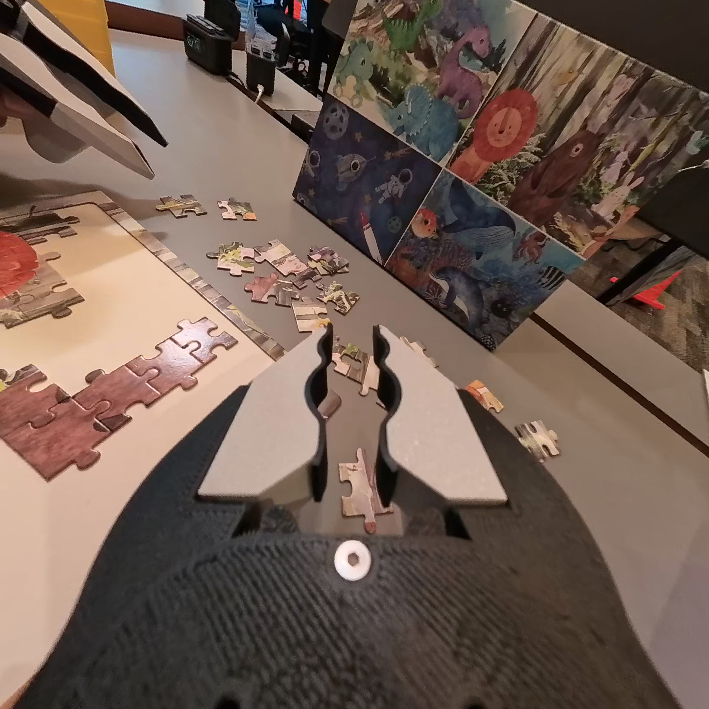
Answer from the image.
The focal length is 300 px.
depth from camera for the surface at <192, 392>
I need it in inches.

About 7.7 inches

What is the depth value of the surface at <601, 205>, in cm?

About 23.5 centimeters

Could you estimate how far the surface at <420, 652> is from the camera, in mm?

About 41 millimeters

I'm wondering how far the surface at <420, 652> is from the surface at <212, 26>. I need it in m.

About 0.792 meters

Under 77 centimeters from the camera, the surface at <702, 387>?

Yes

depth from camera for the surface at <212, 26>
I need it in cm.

About 50.2 centimeters

